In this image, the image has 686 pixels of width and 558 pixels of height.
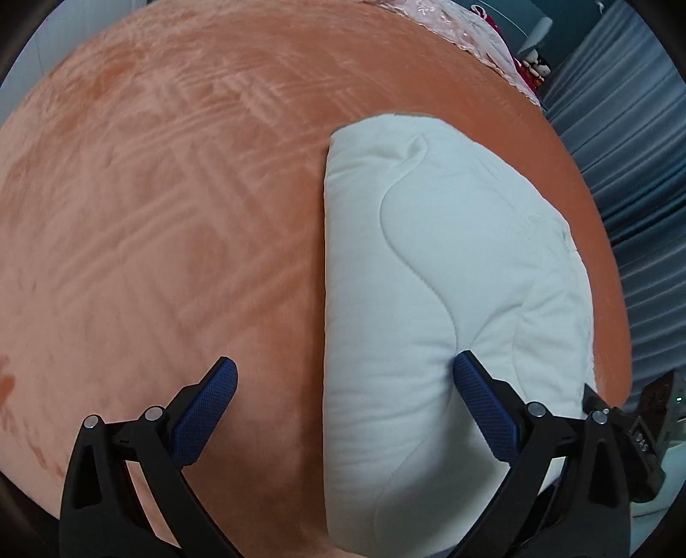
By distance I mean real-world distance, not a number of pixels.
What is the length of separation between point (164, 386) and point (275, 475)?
0.085m

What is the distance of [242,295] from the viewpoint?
154mm

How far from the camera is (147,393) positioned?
0.372 feet

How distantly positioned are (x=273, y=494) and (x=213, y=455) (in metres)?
0.044

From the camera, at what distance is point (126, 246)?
134 millimetres

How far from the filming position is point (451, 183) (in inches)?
6.24

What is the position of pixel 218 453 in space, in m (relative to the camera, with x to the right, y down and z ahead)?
(-0.073, 0.103, 0.117)

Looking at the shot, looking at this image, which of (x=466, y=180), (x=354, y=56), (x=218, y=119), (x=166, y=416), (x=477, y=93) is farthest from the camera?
(x=477, y=93)

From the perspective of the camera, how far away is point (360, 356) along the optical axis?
4.51 inches

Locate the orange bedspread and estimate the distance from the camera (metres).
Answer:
(172, 215), 0.152 metres

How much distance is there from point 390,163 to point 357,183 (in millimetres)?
28

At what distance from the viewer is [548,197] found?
0.383 metres

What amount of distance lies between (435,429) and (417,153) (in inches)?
6.82

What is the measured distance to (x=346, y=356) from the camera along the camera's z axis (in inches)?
4.68

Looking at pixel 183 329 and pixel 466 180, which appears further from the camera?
pixel 466 180

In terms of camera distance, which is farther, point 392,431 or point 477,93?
point 477,93

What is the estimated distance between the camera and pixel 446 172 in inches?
6.44

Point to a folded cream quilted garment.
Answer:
(450, 258)

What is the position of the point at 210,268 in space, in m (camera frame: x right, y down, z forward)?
(-0.083, -0.007, 0.152)
